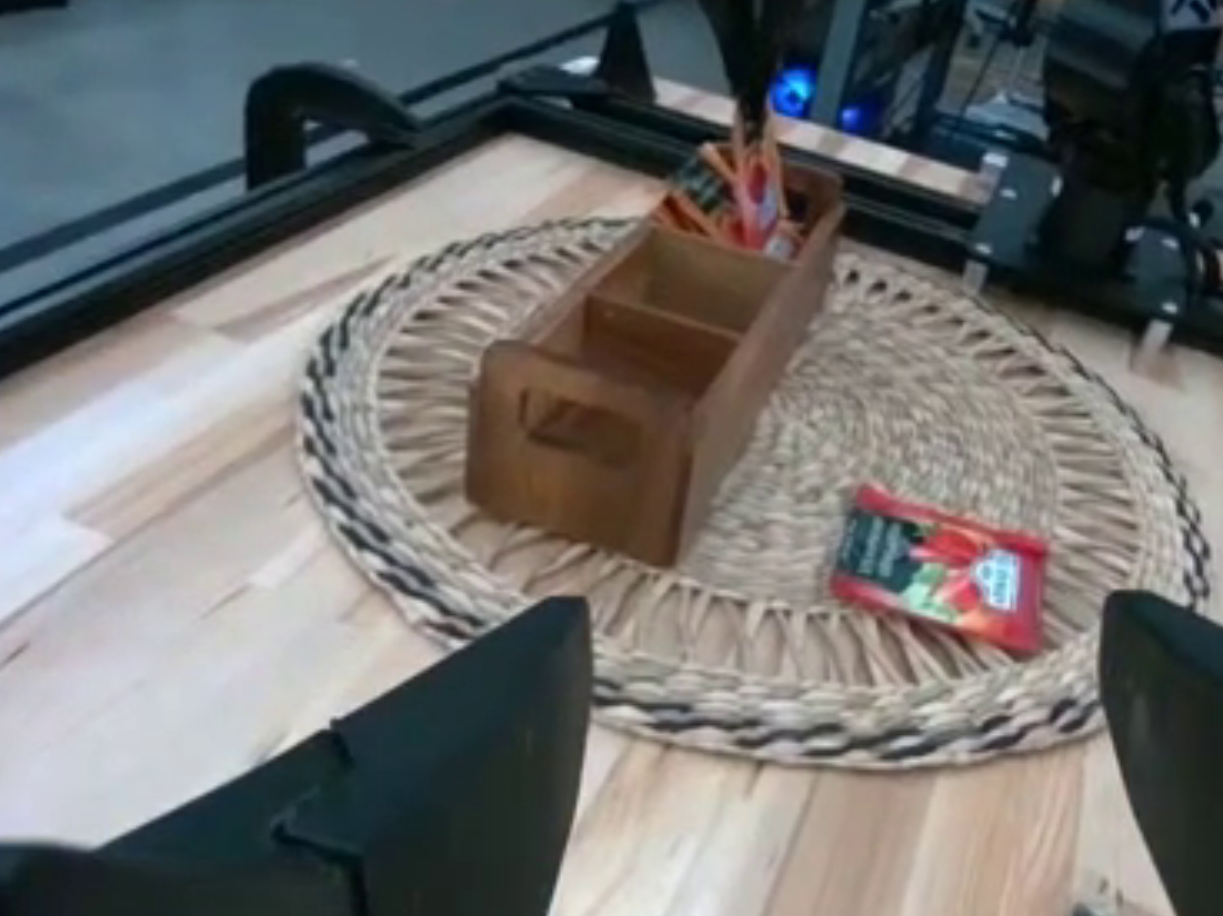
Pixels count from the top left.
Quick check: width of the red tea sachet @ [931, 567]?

7.5 centimetres.

